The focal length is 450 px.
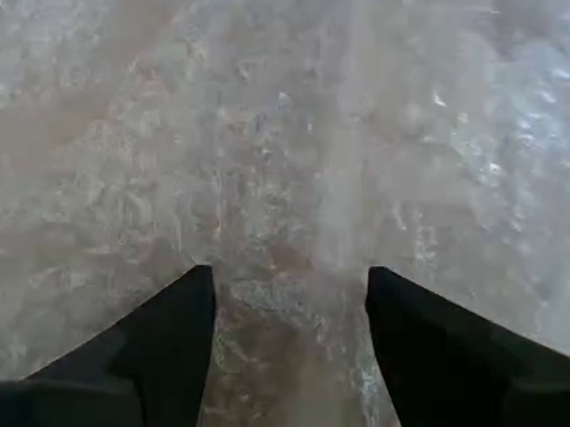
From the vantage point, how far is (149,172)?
0.099 meters

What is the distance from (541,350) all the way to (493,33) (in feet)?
0.341

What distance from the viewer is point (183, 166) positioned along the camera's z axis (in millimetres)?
101

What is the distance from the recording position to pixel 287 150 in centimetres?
11.0

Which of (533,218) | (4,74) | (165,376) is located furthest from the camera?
(533,218)

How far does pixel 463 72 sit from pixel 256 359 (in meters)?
0.098

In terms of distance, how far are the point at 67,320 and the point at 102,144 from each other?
39 millimetres

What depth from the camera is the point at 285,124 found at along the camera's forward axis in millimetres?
111

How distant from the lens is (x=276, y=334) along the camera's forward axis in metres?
0.099

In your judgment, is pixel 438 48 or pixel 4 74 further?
pixel 438 48

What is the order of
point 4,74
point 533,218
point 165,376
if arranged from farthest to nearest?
point 533,218, point 4,74, point 165,376

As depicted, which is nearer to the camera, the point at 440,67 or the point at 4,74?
the point at 4,74

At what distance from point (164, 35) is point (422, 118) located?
0.071 meters

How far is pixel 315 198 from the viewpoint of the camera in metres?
0.107

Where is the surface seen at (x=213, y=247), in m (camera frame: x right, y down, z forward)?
(-0.016, 0.008, 0.099)

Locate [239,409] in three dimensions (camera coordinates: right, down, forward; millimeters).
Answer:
(-10, 42, 95)

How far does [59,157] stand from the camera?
0.306 ft

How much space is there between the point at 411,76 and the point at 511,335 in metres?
0.078

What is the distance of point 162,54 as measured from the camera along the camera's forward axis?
0.344 ft

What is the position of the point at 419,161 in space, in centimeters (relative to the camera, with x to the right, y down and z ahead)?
(3.5, -1.4, 12.0)

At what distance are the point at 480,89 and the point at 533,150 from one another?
0.076 feet

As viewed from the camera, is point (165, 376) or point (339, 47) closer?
point (165, 376)

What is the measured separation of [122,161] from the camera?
0.097 meters
